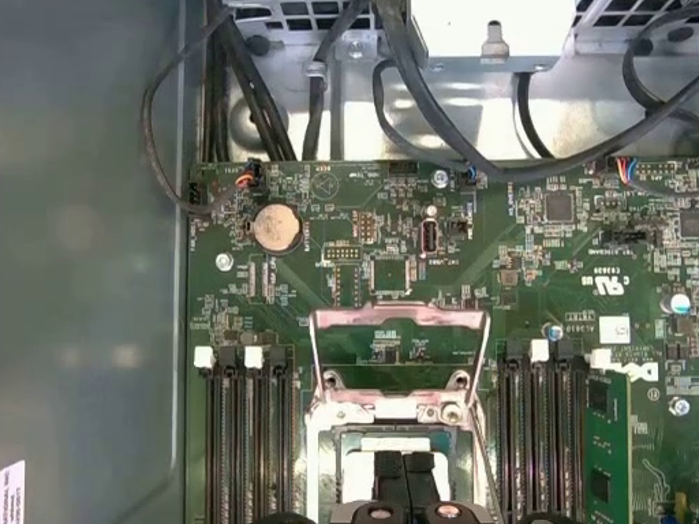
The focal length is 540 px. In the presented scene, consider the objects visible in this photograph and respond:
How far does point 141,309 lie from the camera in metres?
0.201

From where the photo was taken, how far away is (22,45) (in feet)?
0.417

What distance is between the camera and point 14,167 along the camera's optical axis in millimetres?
126

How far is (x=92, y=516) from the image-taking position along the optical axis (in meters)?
0.165

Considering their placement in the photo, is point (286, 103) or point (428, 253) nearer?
point (428, 253)

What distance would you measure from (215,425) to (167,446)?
20 millimetres

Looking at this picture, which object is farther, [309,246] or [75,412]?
[309,246]

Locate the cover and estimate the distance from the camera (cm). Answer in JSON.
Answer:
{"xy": [402, 336], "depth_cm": 23.2}

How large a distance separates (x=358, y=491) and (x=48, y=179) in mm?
160

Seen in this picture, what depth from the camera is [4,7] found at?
0.120 m

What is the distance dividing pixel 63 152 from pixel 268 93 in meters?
0.122

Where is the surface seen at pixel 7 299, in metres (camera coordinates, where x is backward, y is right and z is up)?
(-0.125, -0.077, -0.009)

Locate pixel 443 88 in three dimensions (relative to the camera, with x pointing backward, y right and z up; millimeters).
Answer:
(-253, 44, 82)

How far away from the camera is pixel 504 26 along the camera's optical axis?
156 millimetres

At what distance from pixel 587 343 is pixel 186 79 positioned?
0.209 metres

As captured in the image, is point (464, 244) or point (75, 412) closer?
point (75, 412)

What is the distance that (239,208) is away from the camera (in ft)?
0.789

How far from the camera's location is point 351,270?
9.26 inches
